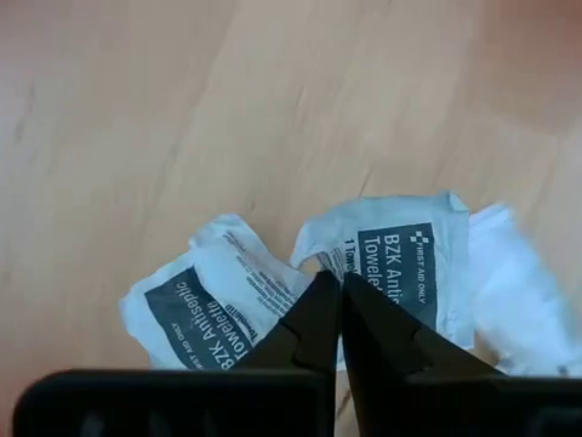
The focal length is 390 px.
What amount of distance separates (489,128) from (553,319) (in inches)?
3.26

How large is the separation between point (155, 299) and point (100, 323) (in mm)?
48

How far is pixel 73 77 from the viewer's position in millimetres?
173

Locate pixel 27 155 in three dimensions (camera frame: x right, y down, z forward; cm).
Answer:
(-11.6, -2.7, 17.1)

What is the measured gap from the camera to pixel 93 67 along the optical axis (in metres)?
0.174

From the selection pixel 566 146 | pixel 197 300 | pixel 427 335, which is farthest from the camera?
pixel 566 146

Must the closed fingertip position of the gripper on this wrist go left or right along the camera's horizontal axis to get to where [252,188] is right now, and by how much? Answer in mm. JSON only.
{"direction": "left", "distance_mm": 26}

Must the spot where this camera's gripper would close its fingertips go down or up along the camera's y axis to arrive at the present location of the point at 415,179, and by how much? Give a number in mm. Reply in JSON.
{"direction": "up", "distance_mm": 37}

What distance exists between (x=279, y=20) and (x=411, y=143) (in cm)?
7.7

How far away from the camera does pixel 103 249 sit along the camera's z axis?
0.168 metres

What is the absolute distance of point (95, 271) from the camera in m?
0.168

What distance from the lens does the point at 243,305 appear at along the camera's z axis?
0.424 feet

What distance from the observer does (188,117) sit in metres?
0.170

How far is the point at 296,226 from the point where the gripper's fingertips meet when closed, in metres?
0.060

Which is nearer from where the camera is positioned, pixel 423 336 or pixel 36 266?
pixel 423 336

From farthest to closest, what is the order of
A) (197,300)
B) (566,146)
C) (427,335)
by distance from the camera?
1. (566,146)
2. (197,300)
3. (427,335)

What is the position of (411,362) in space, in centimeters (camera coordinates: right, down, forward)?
(1.9, 2.2, 6.0)

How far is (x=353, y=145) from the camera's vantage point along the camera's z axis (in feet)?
0.552

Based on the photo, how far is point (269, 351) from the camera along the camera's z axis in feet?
0.206

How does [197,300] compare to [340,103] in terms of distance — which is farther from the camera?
[340,103]

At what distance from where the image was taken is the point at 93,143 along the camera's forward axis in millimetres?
172

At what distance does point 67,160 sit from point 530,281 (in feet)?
0.670

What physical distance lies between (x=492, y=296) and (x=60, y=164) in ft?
0.636

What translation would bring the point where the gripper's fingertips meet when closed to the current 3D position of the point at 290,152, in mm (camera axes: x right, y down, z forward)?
(-10, -48, 58)

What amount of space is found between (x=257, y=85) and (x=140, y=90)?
53mm

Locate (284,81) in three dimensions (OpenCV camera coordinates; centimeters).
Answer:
(-0.3, -5.7, 16.6)
